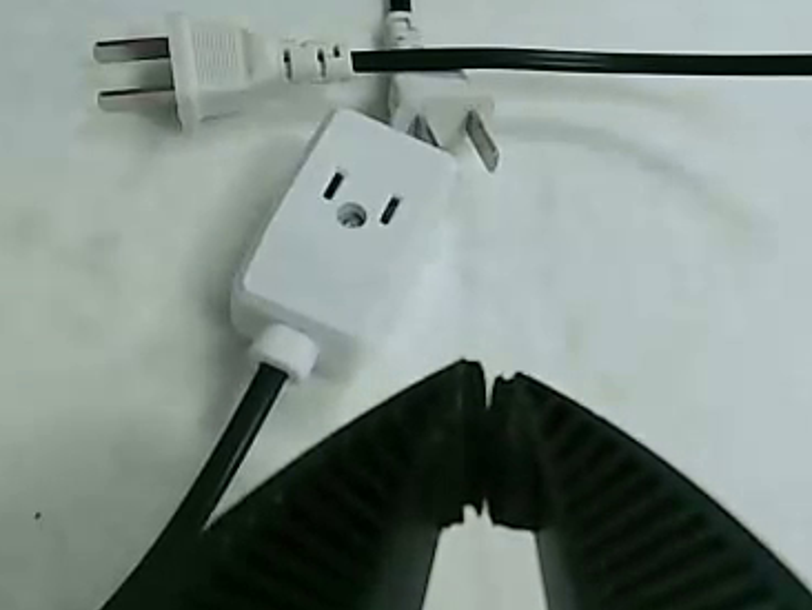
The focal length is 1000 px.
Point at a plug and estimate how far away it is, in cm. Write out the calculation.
Location: (336, 262)
Edges: (277, 365), (405, 136)
Apparent size = sqrt((405 - 277)**2 + (365 - 136)**2) = 262 px
Real size ~ 5.2 cm
Distance = focal length * real size / apparent size = 1000 * 5.2 / 262 = 19.8 cm
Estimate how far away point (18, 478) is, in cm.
17.0
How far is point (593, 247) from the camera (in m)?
0.23
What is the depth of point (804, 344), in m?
0.23
